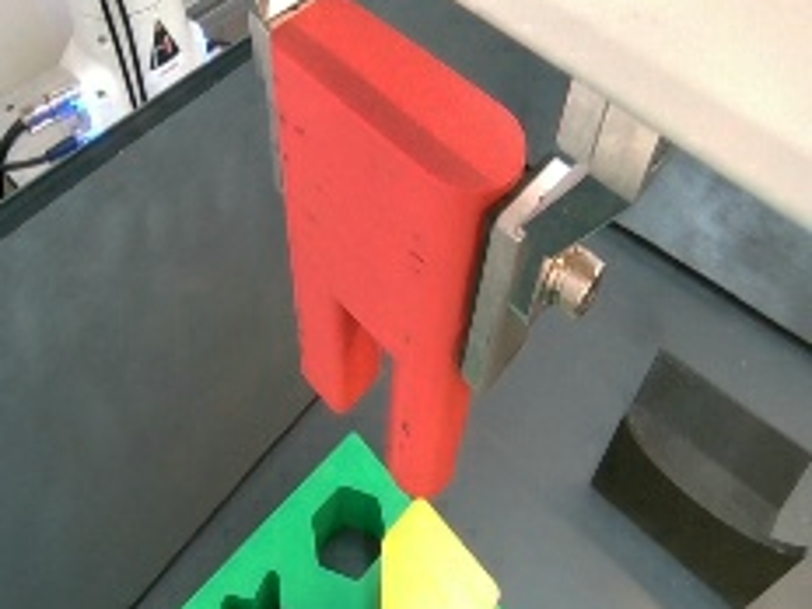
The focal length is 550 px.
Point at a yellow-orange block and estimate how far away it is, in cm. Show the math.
Position in the image: (435, 600)
Edges: (383, 588), (495, 588)
Apparent span = 495 - 383 = 112 px
Physical span ≈ 6.2 cm
Depth = focal length × physical span / apparent span = 550 × 6.2 / 112 = 30.4 cm
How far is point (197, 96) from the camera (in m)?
0.43
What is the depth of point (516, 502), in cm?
43.7
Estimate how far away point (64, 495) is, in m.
0.37
